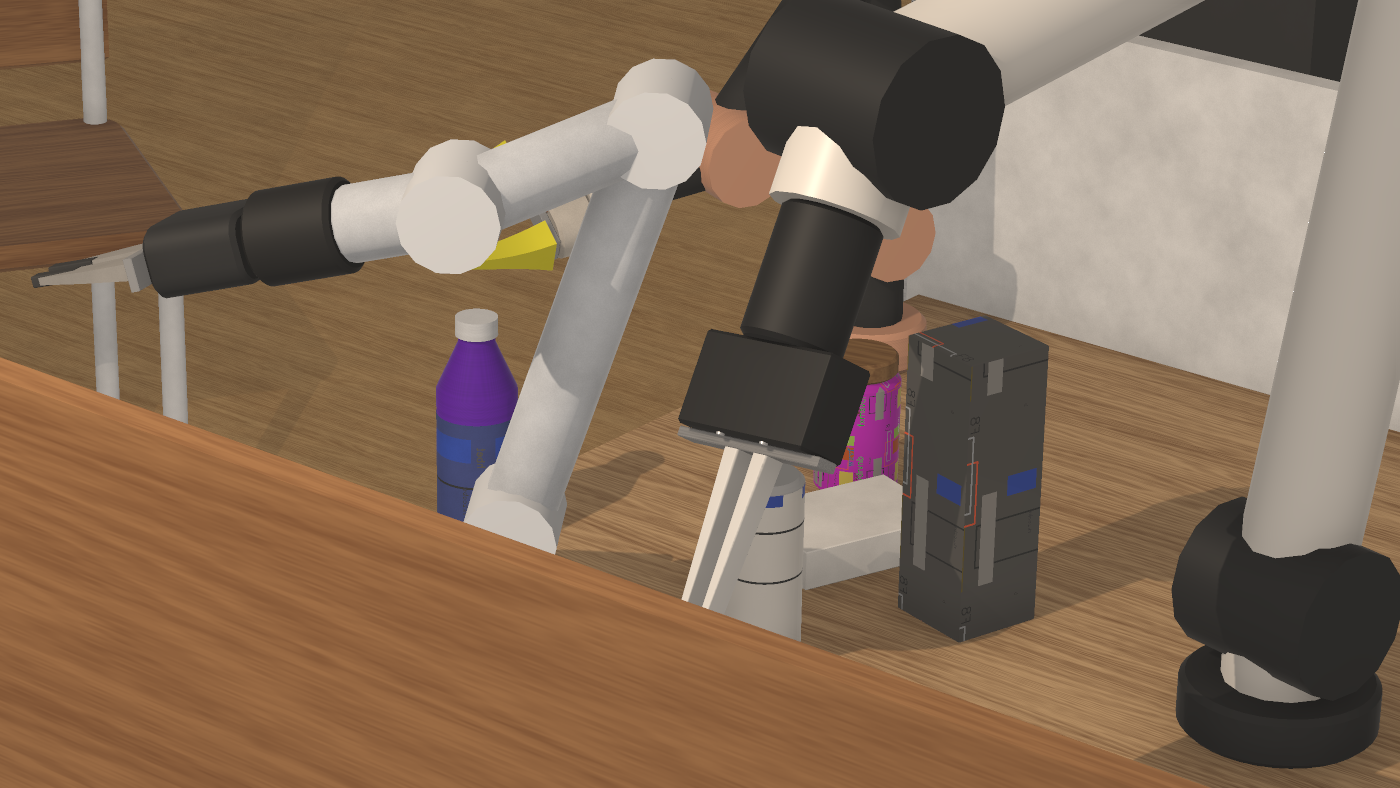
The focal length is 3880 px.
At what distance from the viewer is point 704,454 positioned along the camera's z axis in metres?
2.904

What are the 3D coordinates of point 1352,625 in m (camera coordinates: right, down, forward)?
(0.411, 0.146, 2.442)

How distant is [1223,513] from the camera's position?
2484 millimetres

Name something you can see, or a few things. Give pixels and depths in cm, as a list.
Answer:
- box (972, 477): 257.2 cm

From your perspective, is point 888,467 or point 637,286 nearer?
point 637,286

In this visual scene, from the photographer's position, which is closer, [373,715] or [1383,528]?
[373,715]

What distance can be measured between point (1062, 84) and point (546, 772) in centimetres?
140.7

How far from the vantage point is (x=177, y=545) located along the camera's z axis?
188.8cm

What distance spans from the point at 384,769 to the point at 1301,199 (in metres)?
1.314

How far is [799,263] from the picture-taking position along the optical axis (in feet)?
6.990

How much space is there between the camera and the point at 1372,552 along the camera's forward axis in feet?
7.979

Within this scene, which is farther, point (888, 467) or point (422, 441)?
point (422, 441)

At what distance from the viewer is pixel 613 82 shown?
6.310m

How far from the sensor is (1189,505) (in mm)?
2832

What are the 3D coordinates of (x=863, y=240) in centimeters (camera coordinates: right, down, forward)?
(9.0, -8.5, 213.9)

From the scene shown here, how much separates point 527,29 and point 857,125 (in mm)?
4500

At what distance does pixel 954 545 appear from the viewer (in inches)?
102.18

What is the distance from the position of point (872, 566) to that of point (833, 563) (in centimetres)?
3.5
